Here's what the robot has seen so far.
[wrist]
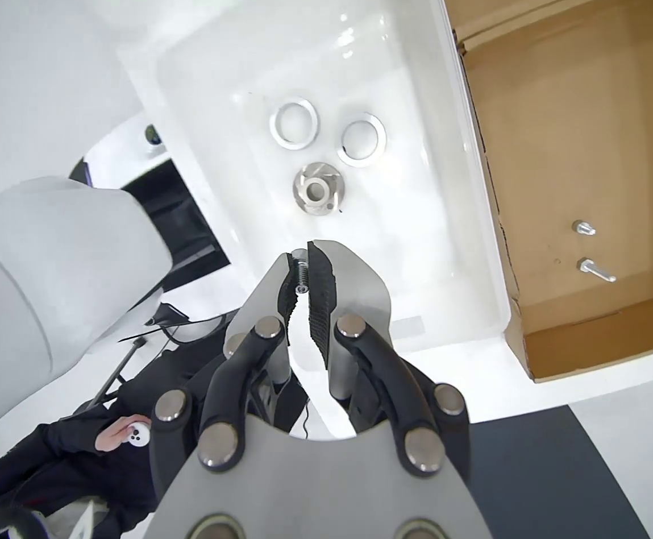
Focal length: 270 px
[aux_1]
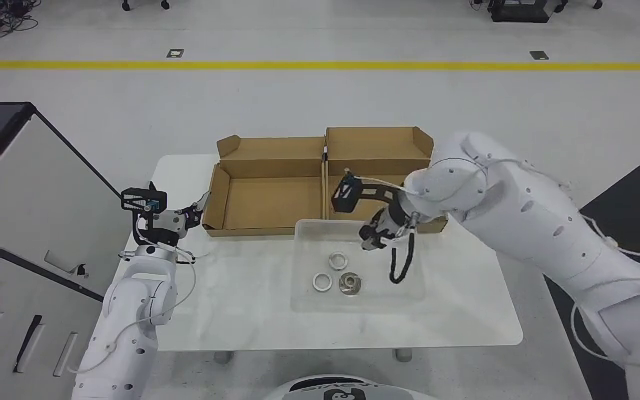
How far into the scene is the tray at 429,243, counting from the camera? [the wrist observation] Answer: 30.2 centimeters, roughly.
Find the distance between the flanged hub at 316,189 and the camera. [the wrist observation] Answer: The depth is 27.7 centimeters.
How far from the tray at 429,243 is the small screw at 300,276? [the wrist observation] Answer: About 21.8 centimeters, straight-line.
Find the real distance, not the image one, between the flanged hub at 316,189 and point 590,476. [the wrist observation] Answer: Roughly 106.9 centimeters.
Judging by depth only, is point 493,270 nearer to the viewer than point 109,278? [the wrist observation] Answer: Yes.
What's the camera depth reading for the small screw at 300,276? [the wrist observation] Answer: 12.7 centimeters or so.
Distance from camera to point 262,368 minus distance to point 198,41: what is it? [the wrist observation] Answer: Looks like -17.1 centimeters.
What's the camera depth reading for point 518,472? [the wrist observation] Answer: 76.5 centimeters or so.
